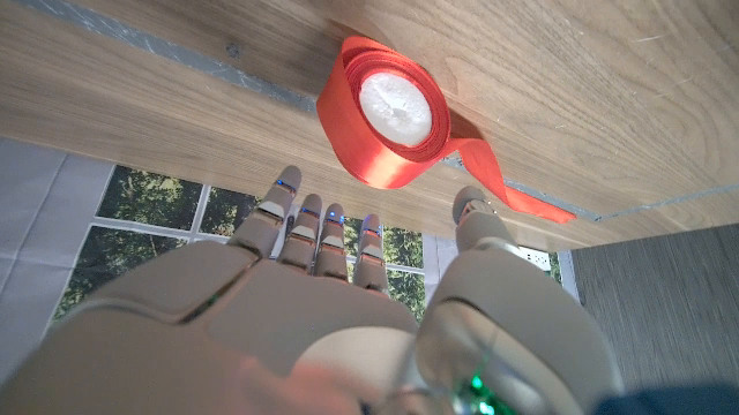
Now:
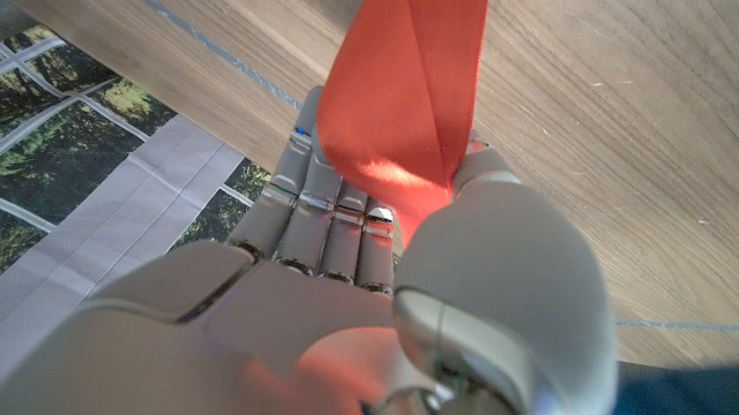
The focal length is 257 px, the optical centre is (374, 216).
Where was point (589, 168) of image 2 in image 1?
[671, 24]
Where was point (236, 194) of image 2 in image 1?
[124, 224]
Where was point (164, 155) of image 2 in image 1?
out of view
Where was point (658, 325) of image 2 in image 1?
[659, 204]
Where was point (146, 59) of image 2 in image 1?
out of view
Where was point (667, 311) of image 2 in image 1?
[677, 189]
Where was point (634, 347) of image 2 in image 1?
[622, 230]
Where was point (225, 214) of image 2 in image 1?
[119, 260]
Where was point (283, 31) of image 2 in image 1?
out of view
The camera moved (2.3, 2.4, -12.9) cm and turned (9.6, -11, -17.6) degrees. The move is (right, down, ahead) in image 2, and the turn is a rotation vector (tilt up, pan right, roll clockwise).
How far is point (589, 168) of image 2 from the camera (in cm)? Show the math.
Same point in image 1: (671, 24)
Lens distortion: small, but non-square pixels can throw off triangulation
Estimated depth ≈ 26.7 cm
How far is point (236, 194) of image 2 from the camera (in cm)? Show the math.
Same point in image 1: (124, 224)
Lens distortion: small
Corrected for the turn = (124, 224) rotated by (-9.6, 11, 17.6) degrees = (208, 204)
Parallax in x = 208 - 236 = -28 px
Pixels from centre = 208 - 374 = -166 px
Depth = (focal length × move right - pixels from centre × move ahead) / parallax = (257 × 2.3 - (-166) × (-12.9)) / (-28) = (591.1 - 2141.4) / (-28) = -1550.3 / (-28) = 55.4 cm
